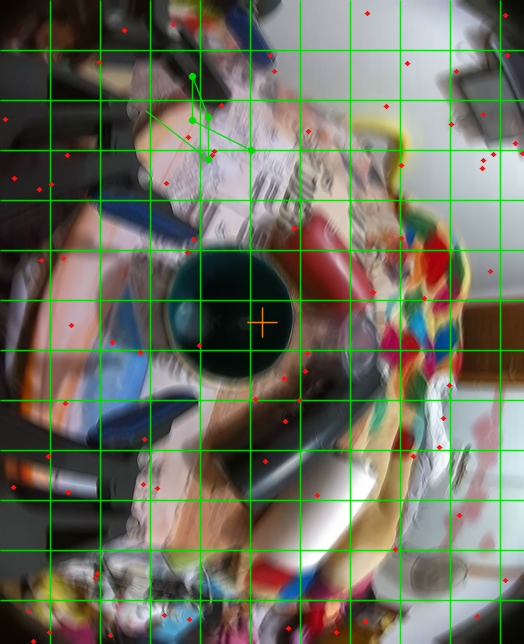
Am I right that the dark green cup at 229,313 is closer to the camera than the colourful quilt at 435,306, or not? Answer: yes
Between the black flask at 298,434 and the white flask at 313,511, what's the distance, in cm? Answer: around 8.9 cm
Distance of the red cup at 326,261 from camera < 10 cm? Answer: no
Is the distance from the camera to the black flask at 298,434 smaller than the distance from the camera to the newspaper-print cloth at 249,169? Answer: yes
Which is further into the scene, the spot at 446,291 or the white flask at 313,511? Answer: the spot at 446,291
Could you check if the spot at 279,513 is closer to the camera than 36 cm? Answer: yes
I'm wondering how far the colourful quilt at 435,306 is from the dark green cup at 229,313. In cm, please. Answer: around 78.0 cm
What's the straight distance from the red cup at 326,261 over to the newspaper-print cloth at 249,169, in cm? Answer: around 14.0 cm
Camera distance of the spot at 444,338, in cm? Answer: around 72.6 cm
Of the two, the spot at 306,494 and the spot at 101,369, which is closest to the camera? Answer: the spot at 101,369
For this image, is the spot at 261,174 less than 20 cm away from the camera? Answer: no
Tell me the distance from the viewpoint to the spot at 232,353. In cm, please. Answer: around 15.8 cm
